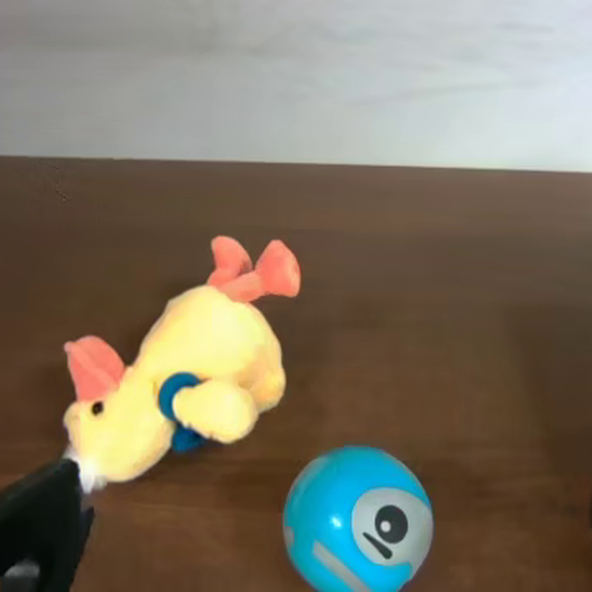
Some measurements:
Q: Measured horizontally, which side edge of the photo is a shorter distance from the yellow plush duck: right or left?
A: left
Q: Hauling the yellow plush duck over to the blue ball, which side of the yellow plush duck is the leading side, left or right?
A: right
